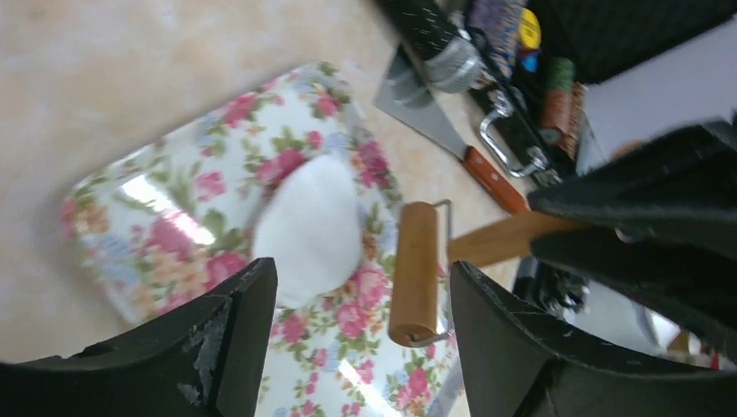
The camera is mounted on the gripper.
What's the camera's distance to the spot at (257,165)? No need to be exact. About 28 cm.
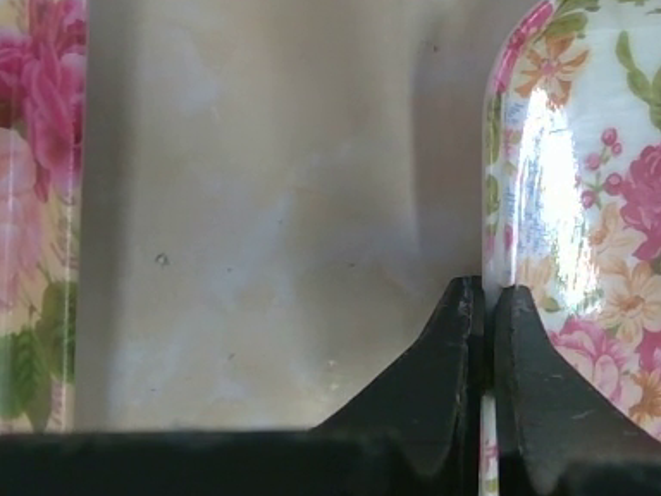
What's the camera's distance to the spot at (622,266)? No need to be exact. About 15 cm.
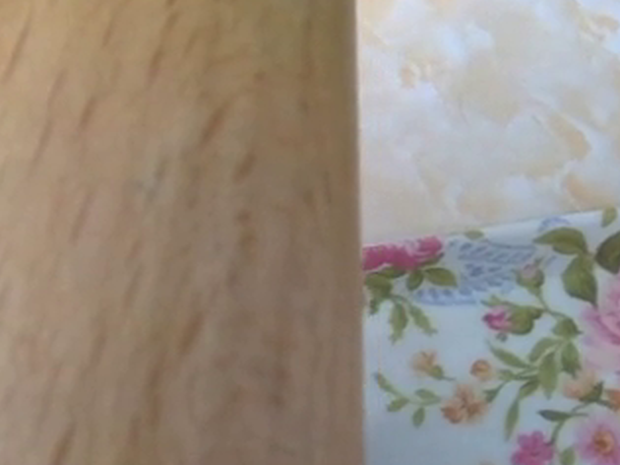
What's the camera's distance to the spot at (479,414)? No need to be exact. About 21 cm.
